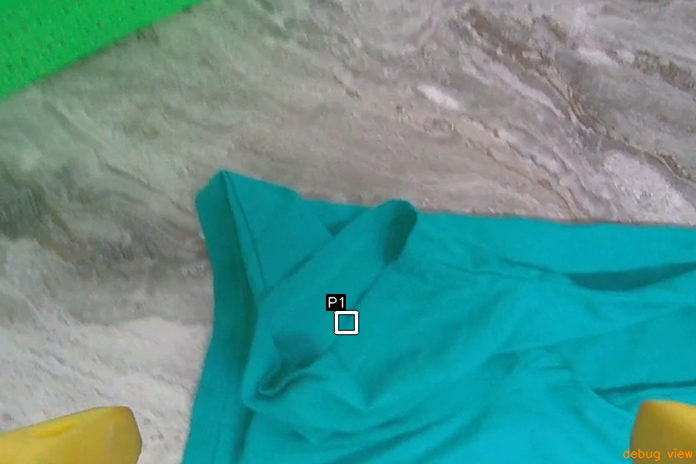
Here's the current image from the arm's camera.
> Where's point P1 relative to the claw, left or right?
Left.
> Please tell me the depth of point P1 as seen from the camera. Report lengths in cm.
26.2 centimeters.
